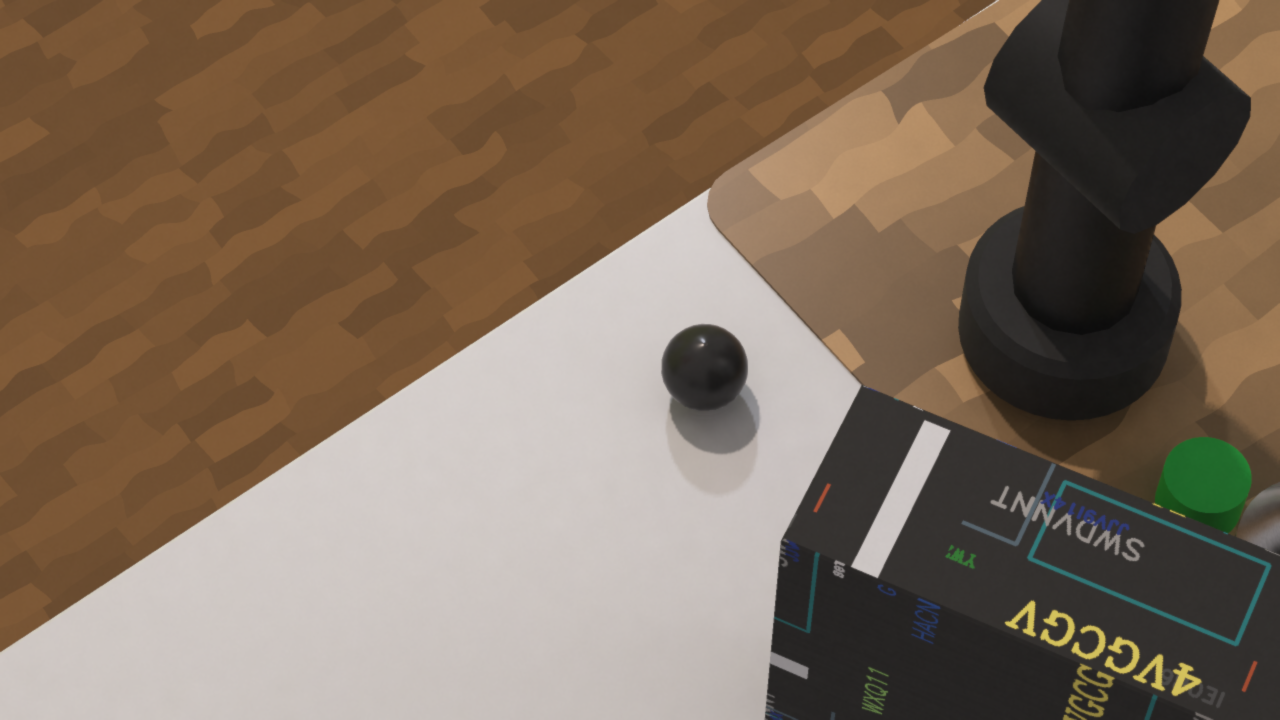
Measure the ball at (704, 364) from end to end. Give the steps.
Physical size ≈ 2.9 cm
Opposite edges: (704, 324), (704, 410)
Size in the image = 410 − 324 = 86 px
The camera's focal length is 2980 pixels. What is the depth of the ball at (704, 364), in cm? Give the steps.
Distance from the camera = focal length × physical size / size in the image = 2980 × 2.9 / 86 = 100.5 cm
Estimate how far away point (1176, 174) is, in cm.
91.8
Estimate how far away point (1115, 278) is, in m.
0.978
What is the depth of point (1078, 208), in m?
0.945
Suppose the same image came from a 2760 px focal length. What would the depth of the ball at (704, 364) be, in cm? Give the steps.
Distance from the camera = focal length × physical size / size in the image = 2760 × 2.9 / 86 = 93.1 cm
